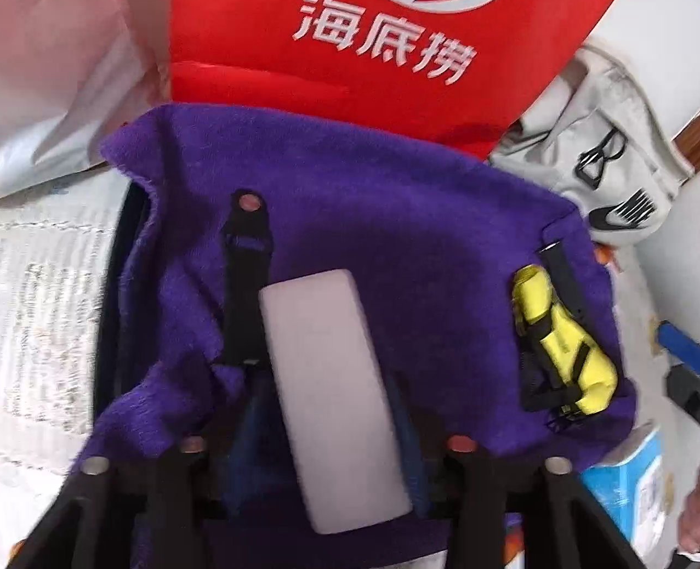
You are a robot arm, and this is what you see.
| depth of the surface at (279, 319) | 10 centimetres |
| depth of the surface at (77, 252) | 13 centimetres |
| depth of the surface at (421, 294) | 19 centimetres |
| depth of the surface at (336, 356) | 10 centimetres |
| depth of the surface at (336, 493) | 9 centimetres |
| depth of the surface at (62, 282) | 12 centimetres |
